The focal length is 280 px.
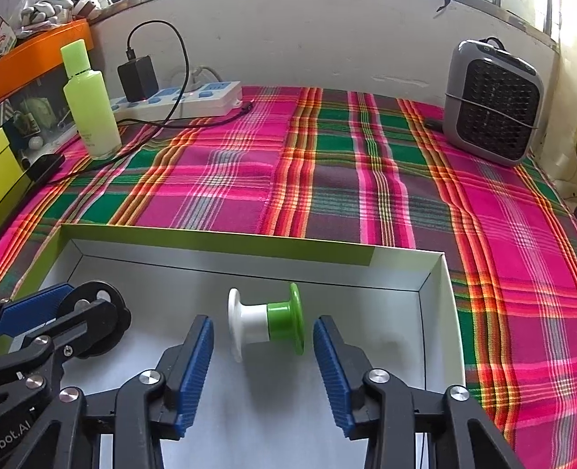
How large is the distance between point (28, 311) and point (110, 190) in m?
0.156

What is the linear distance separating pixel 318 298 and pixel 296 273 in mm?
18

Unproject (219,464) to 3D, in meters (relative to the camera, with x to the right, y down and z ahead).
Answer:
(-0.028, 0.101, 0.091)

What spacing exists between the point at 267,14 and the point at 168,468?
0.562 m

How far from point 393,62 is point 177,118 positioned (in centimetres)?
36.7

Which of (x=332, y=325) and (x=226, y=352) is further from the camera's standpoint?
(x=226, y=352)

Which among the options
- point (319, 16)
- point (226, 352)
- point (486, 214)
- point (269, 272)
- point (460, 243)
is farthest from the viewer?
point (319, 16)

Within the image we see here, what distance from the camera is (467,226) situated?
18.8 centimetres

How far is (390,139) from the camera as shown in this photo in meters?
0.277

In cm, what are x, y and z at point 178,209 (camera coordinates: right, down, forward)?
(-8.3, -2.0, 20.3)

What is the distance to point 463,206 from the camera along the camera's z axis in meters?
0.206

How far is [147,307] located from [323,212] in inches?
5.21

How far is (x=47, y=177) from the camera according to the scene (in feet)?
0.835

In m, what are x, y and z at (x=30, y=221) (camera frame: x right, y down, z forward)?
(-0.275, -0.020, 0.207)

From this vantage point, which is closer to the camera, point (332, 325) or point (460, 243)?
point (332, 325)

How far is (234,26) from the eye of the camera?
0.390 metres

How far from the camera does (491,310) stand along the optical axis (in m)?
0.139

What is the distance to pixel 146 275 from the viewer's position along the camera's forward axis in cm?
16.0

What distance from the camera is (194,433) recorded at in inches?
3.95

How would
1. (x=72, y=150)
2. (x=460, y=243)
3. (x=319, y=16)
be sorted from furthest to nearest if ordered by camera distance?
(x=319, y=16)
(x=72, y=150)
(x=460, y=243)

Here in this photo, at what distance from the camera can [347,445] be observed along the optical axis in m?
0.097

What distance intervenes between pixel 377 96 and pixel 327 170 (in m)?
0.235

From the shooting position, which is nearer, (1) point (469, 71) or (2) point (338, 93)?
(1) point (469, 71)
